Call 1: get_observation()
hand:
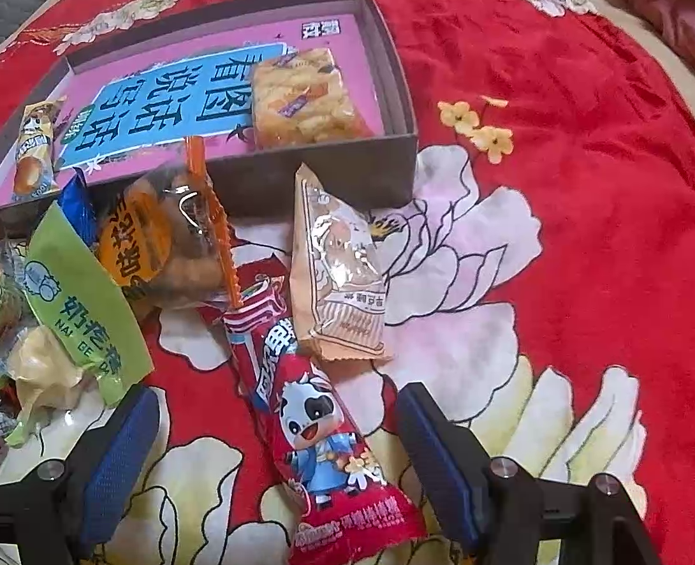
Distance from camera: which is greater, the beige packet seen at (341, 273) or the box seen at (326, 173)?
box
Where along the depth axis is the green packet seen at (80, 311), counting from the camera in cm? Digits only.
12.4
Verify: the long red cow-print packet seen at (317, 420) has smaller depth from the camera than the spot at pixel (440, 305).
yes
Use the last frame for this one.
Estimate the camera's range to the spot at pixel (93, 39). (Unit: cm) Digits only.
33.2
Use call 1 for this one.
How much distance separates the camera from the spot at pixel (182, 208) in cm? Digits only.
13.4
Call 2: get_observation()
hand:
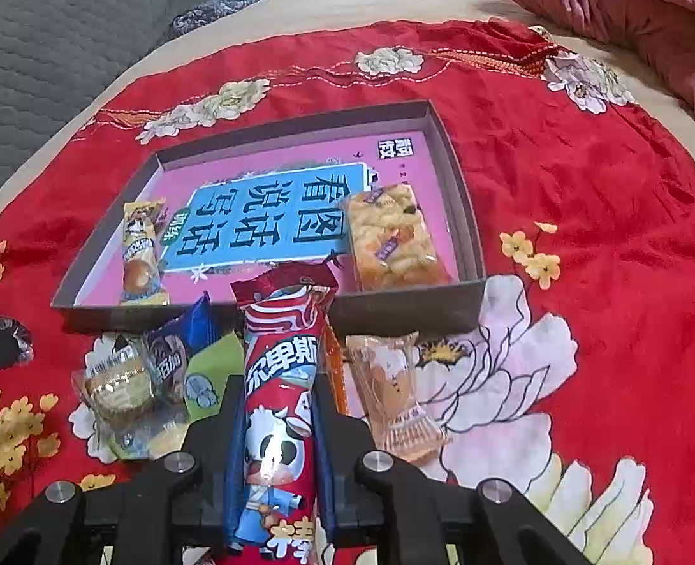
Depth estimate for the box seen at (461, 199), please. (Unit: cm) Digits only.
24.8
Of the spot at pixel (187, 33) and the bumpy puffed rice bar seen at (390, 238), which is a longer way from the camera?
spot at pixel (187, 33)
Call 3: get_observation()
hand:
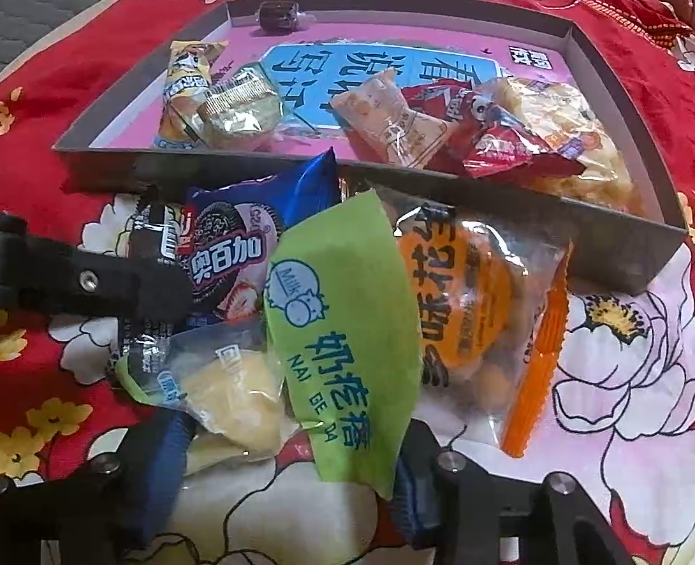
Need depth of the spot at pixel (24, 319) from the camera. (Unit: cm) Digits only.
13.2
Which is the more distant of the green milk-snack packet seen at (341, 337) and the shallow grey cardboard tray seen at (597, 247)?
shallow grey cardboard tray
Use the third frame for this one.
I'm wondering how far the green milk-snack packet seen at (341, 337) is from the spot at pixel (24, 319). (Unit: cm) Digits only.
14.8
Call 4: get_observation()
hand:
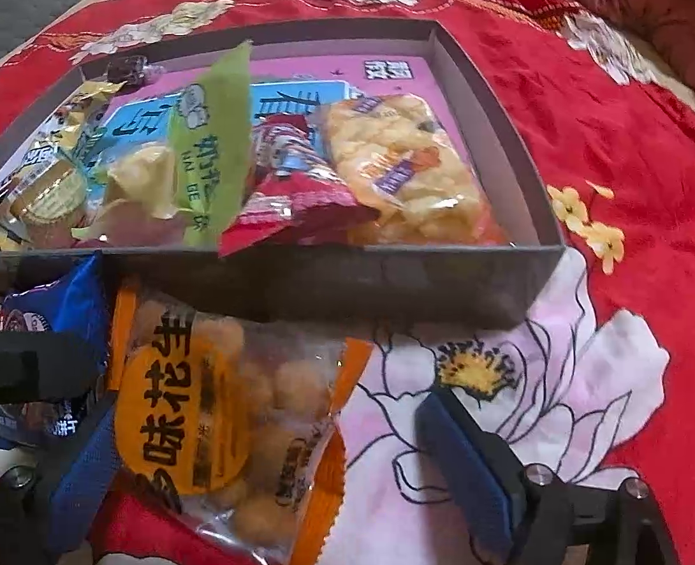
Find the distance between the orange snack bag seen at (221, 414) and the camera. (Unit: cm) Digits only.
8.7
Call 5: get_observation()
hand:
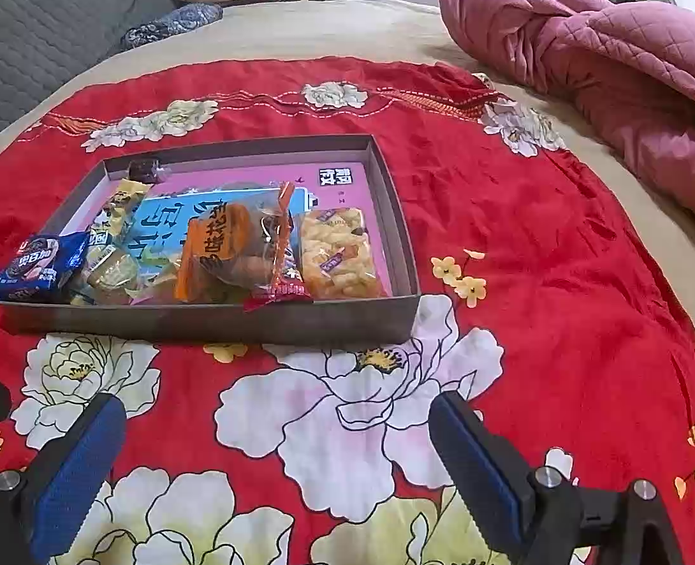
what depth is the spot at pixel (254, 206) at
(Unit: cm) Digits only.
21.8
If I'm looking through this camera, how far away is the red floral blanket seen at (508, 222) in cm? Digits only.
32.1
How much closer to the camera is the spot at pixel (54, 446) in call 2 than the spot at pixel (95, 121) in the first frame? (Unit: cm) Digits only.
5.0
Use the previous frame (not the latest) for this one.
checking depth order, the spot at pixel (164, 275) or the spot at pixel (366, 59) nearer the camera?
spot at pixel (164, 275)
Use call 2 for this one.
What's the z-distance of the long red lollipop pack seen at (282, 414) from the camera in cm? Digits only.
9.5
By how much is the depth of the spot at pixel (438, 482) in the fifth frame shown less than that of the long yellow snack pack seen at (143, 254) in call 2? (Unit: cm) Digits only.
9.5
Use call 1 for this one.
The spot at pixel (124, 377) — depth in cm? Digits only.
12.7
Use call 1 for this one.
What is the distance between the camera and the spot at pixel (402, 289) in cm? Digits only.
15.0
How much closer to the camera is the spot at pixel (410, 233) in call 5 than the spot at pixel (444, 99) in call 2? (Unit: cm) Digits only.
7.9
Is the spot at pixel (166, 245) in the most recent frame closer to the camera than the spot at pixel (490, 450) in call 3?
no
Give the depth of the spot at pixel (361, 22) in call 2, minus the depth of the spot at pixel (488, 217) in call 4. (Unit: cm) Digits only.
53.9
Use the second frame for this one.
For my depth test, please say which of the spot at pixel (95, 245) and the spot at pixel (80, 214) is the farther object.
spot at pixel (80, 214)
